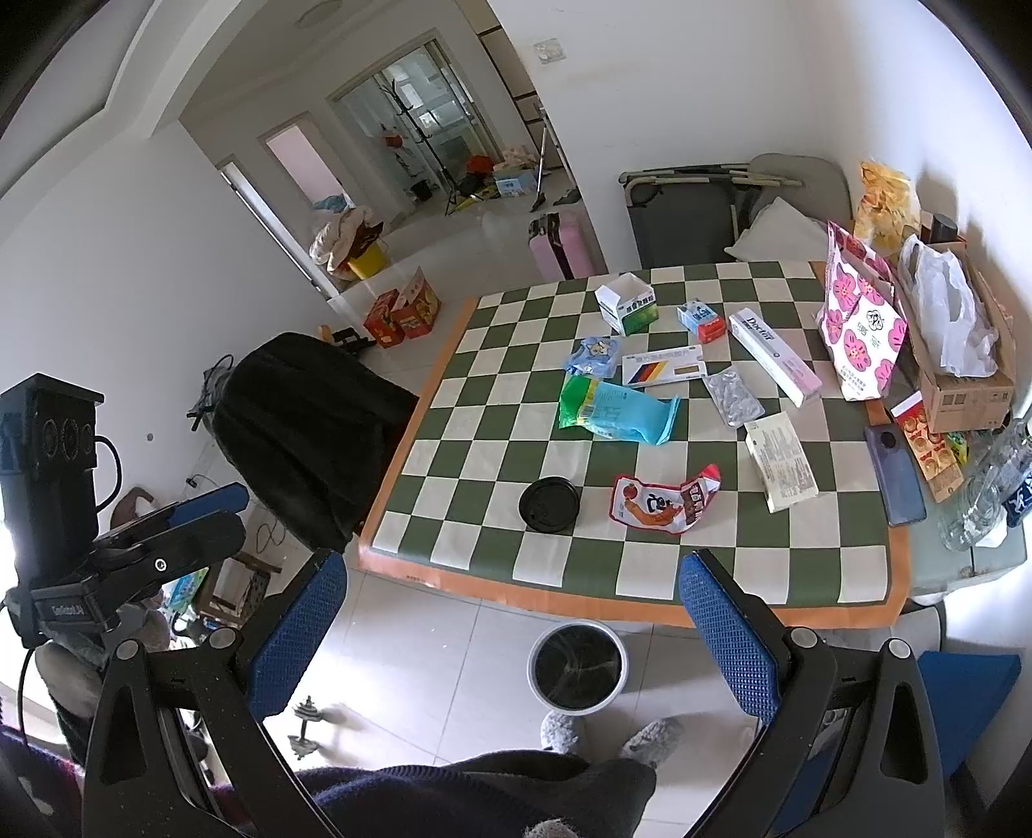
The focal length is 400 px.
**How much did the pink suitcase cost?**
I can't tell its price from the photo.

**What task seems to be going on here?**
Probably clearing up packaging and litter

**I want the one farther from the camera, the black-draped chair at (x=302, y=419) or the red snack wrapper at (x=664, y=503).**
the black-draped chair

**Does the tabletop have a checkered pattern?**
Yes, it does.

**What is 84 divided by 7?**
12

